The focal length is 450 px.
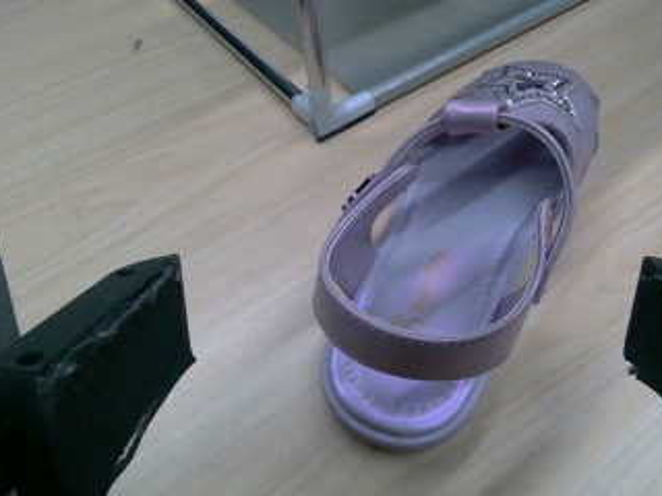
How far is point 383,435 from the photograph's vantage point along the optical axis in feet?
0.452

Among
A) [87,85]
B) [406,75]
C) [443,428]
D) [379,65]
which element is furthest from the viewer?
[87,85]

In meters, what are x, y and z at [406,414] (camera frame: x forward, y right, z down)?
(0.136, 0.023, 0.051)

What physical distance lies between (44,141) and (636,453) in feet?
1.026

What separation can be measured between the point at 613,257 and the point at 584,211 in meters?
0.025

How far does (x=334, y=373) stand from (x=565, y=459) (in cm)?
7.7

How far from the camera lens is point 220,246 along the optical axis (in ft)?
0.662

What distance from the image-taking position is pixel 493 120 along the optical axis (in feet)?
0.443

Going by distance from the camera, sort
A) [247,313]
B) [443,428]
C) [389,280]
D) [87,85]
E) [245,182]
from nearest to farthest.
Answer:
[443,428]
[389,280]
[247,313]
[245,182]
[87,85]

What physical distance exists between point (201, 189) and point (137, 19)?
194 millimetres

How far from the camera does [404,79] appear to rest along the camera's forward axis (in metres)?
0.243

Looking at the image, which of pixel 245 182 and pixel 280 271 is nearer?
pixel 280 271

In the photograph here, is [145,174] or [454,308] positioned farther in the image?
[145,174]

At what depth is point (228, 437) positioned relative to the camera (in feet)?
0.503

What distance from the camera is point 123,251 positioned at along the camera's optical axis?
0.209 meters

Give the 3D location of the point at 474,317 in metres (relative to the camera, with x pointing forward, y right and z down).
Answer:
(0.147, 0.048, 0.023)

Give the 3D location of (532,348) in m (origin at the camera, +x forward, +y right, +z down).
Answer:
(0.156, 0.072, 0.036)

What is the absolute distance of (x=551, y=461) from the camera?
134mm

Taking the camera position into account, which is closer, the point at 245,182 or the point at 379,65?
the point at 245,182

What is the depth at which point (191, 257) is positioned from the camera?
20.1cm

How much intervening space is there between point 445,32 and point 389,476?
0.256 meters

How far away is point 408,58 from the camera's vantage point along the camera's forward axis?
0.265 metres

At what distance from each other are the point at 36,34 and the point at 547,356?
1.299ft
